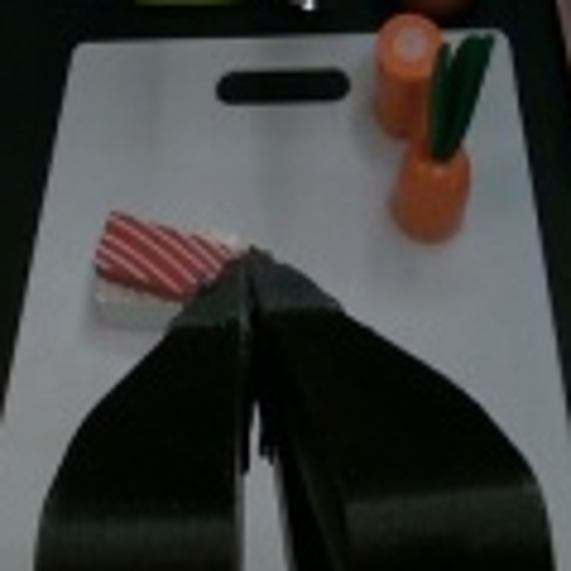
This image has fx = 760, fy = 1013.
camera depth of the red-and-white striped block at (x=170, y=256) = 0.372 m
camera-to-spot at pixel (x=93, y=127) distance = 0.451 m
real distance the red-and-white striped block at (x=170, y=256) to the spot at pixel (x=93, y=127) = 0.117 m
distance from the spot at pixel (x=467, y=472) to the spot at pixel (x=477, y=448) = 0.004 m
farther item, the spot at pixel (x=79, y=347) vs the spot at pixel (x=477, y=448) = the spot at pixel (x=79, y=347)
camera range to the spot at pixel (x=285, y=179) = 0.429 m
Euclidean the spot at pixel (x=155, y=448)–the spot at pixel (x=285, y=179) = 0.352 m
